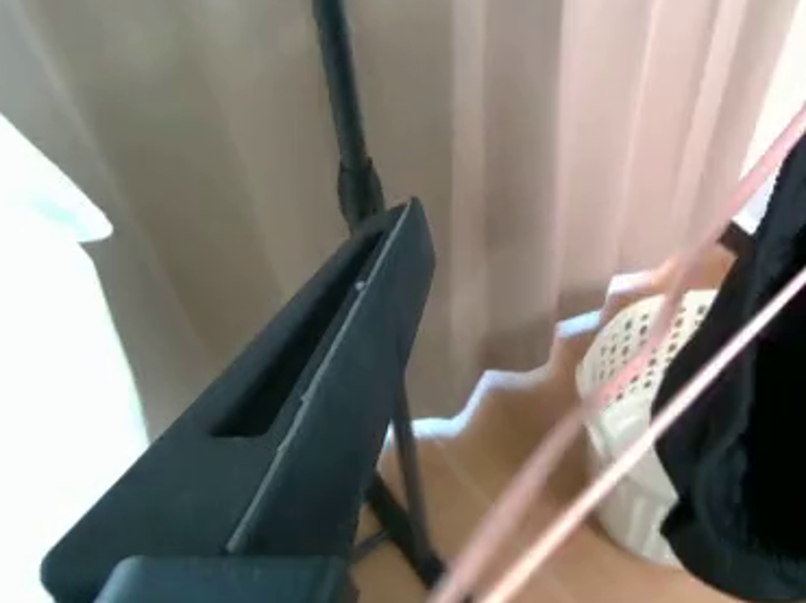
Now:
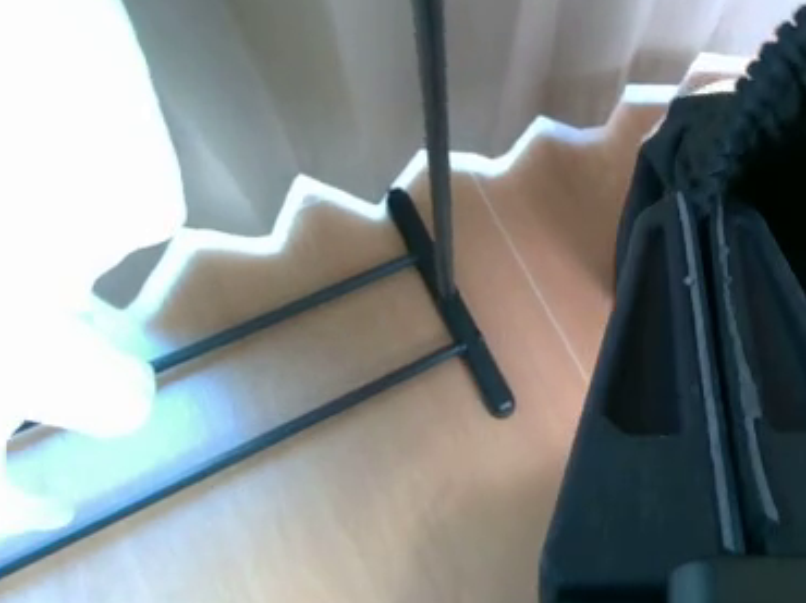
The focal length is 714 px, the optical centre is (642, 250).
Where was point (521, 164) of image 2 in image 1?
[477, 417]
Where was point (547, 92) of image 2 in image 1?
[488, 350]
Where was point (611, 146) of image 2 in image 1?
[555, 379]
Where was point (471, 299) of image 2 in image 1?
[452, 560]
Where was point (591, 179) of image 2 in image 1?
[544, 416]
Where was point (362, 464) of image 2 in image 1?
out of view
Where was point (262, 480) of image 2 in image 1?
out of view
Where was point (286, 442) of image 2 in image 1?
out of view
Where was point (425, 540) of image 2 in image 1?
out of view
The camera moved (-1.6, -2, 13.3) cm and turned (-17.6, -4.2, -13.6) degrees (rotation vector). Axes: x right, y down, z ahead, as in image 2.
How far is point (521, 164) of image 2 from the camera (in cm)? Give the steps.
Same point in image 1: (477, 417)
Lens distortion: small
Corrected for the turn = (477, 417) rotated by (17.6, 4.2, 13.6) degrees = (526, 160)
Parallax in x = 526 - 521 = 5 px, too small to triangulate
Depth by eye ≈ 136.5 cm
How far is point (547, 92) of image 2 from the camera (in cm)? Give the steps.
Same point in image 1: (488, 350)
Lens distortion: small
Corrected for the turn = (488, 350) rotated by (17.6, 4.2, 13.6) degrees = (548, 98)
Parallax in y = 98 - 92 = 6 px, too small to triangulate
Depth by eye ≈ 129.8 cm
